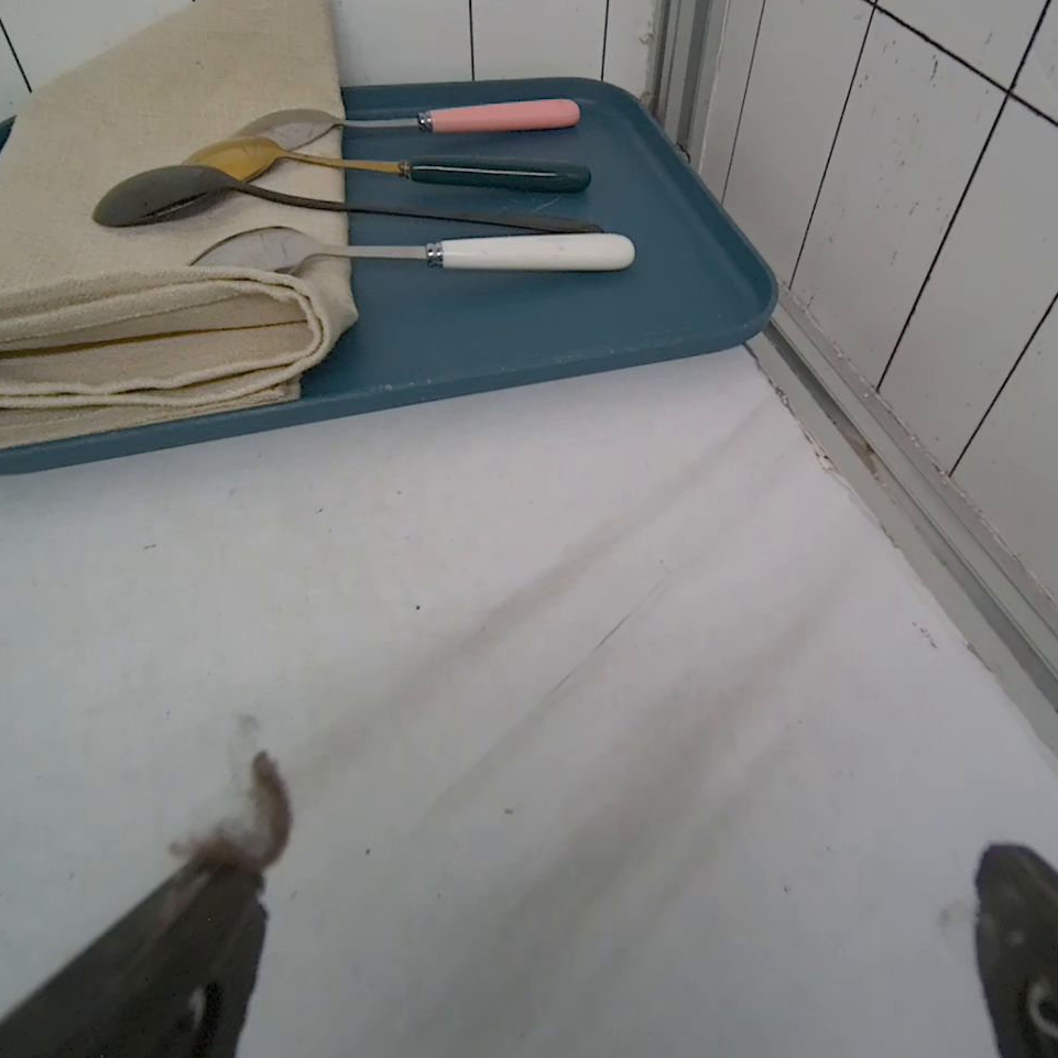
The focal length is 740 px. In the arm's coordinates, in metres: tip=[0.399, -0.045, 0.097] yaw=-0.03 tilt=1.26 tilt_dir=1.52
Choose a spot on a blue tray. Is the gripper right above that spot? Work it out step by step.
Blue tray: at (505, 316)
Where the gripper would land: (598, 1039)
Offset right in the picture ≈ -0.047 m
Offset up in the picture ≈ 0.224 m
Picture right, in the arm's axes = (cos(yaw), sin(yaw)) = (cos(-0.03), sin(-0.03)) = (1.000, -0.030)
Picture up, in the arm's axes = (-sin(yaw), cos(yaw)) = (0.030, 1.000)
Move = offset right × picture right + offset up × picture up = -0.047 × (1.000, -0.030) + 0.224 × (0.030, 1.000) = (-0.040, 0.225) m
Target = tip + move = (0.399, -0.045) + (-0.040, 0.225) = (0.359, 0.180) m
Length of the move = √((-0.040)² + 0.225²) = 0.229 m
Lined up (within 0.02 m)? 0.229 ≥ 0.02, so no
